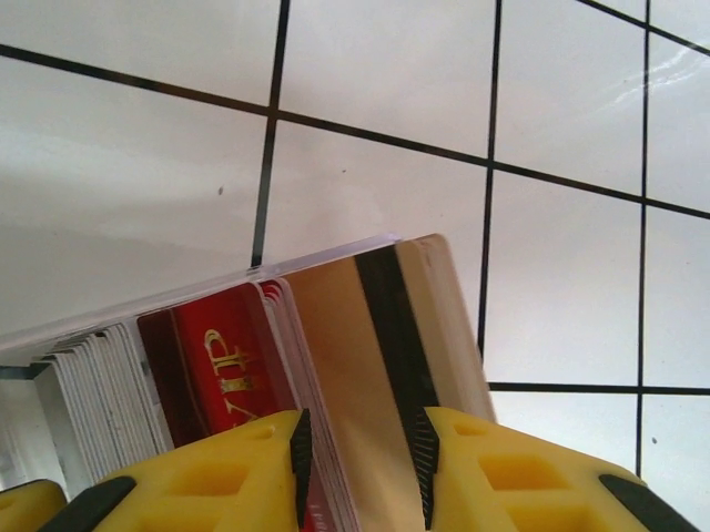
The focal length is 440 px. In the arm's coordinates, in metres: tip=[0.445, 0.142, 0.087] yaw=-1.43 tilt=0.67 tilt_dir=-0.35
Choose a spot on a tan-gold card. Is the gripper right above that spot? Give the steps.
Tan-gold card: pixel (377, 333)
Spot straight below the gripper: (346, 420)
Error right in the image ≈ 0.006 m
Error up in the image ≈ 0.021 m
Image right, in the arm's axes = (cos(yaw), sin(yaw)) = (cos(-1.43), sin(-1.43)) = (0.140, -0.990)
Image up, in the arm's axes = (-sin(yaw), cos(yaw)) = (0.990, 0.140)
Move = error right × image right + error up × image up = 0.006 × (0.140, -0.990) + 0.021 × (0.990, 0.140) = (0.022, -0.003) m
Goal = tip + move = (0.445, 0.142) + (0.022, -0.003) = (0.467, 0.139) m
Distance to move = √(0.022² + (-0.003)²) = 0.022 m
Lined up (within 0.02 m)? 0.022 ≥ 0.02, so no
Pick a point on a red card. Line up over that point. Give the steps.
Red card: pixel (216, 360)
Spot straight below the gripper: (346, 420)
Error right in the image ≈ -0.030 m
Error up in the image ≈ 0.015 m
Image right, in the arm's axes = (cos(yaw), sin(yaw)) = (cos(-1.43), sin(-1.43)) = (0.140, -0.990)
Image up, in the arm's axes = (-sin(yaw), cos(yaw)) = (0.990, 0.140)
Move = error right × image right + error up × image up = -0.030 × (0.140, -0.990) + 0.015 × (0.990, 0.140) = (0.011, 0.032) m
Goal = tip + move = (0.445, 0.142) + (0.011, 0.032) = (0.456, 0.174) m
Distance to move = √(0.011² + 0.032²) = 0.034 m
Lined up before moving (within 0.02 m)? 0.034 ≥ 0.02, so no
